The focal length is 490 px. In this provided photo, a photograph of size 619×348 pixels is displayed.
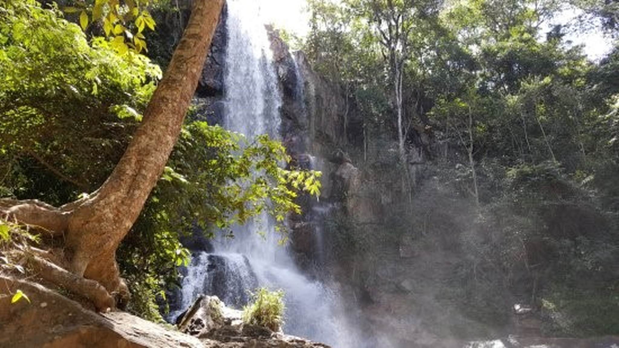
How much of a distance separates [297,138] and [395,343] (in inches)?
342

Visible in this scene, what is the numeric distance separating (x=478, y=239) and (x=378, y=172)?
5494 mm

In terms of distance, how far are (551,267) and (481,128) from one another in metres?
7.87

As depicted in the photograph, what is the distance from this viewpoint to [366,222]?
19281mm

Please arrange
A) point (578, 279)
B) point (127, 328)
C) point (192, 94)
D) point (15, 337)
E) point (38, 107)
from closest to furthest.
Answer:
point (15, 337)
point (127, 328)
point (192, 94)
point (38, 107)
point (578, 279)

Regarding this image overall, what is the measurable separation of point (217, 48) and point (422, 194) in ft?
34.8

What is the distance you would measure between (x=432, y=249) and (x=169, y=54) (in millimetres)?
12720

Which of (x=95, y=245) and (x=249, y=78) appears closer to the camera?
(x=95, y=245)

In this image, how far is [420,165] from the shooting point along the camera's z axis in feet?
78.0

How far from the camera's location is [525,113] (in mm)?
21922

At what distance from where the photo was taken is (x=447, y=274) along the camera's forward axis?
1830 centimetres

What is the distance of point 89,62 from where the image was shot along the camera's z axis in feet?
13.8

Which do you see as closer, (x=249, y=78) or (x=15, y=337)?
(x=15, y=337)

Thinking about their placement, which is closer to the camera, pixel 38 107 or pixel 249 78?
pixel 38 107

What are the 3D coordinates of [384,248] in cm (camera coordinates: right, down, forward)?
(292, 291, 1902)

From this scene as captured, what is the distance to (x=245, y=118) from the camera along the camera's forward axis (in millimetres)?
18578

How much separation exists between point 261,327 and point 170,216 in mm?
1596

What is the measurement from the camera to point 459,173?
2086 centimetres

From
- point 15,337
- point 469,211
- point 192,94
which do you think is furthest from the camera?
point 469,211

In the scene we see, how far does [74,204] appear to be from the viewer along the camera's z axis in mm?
3113

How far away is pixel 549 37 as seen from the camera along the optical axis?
2628cm

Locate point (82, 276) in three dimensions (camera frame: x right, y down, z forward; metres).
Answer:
(-1.33, 0.60, 2.86)

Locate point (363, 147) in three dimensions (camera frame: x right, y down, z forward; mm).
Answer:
(2631, -1319, 24000)
